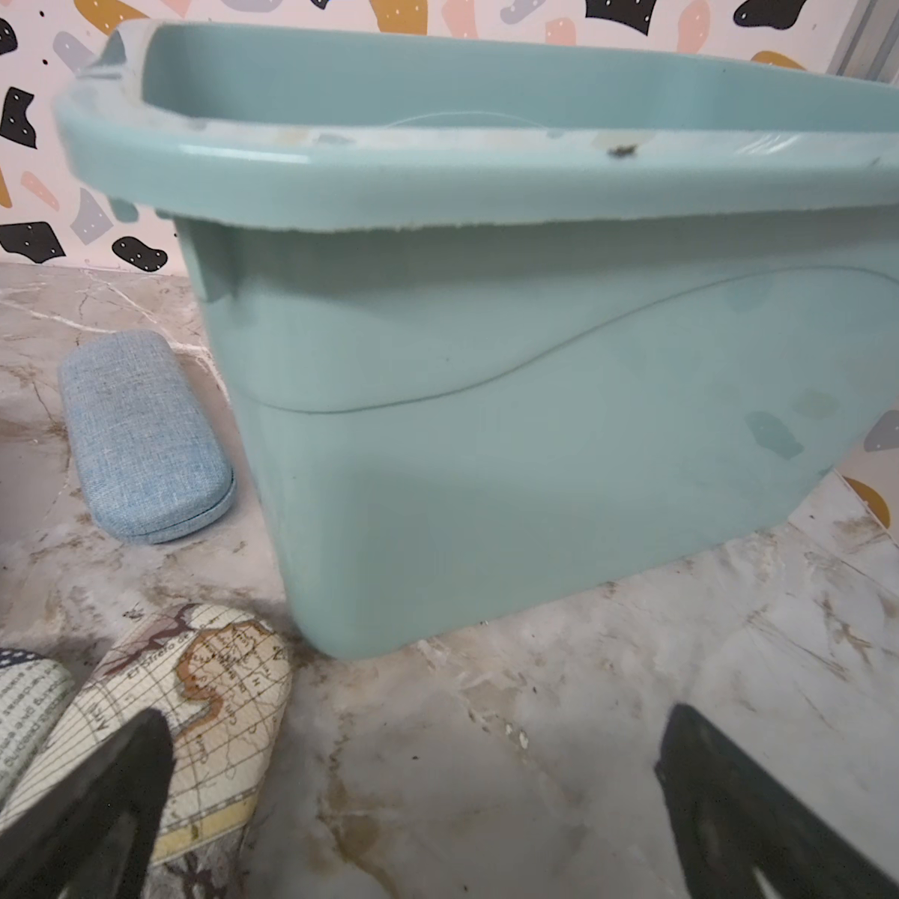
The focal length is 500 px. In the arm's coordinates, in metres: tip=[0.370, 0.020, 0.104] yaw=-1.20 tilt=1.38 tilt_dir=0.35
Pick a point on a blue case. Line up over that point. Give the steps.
Blue case: pixel (155, 473)
Where the gripper would land: (399, 884)
Error right in the picture ~ -0.111 m
Error up in the picture ~ 0.121 m
Picture right, in the arm's axes = (cos(yaw), sin(yaw)) = (cos(-1.20), sin(-1.20)) = (0.362, -0.932)
Picture up, in the arm's axes = (-sin(yaw), cos(yaw)) = (0.932, 0.362)
Move = error right * picture right + error up * picture up = -0.111 * (0.362, -0.932) + 0.121 * (0.932, 0.362) = (0.073, 0.147) m
Target = tip + move = (0.370, 0.020) + (0.073, 0.147) = (0.443, 0.167) m
Distance to move = sqrt(0.073**2 + 0.147**2) = 0.164 m
Already lined up (within 0.02 m)? 0.164 >= 0.02, so no
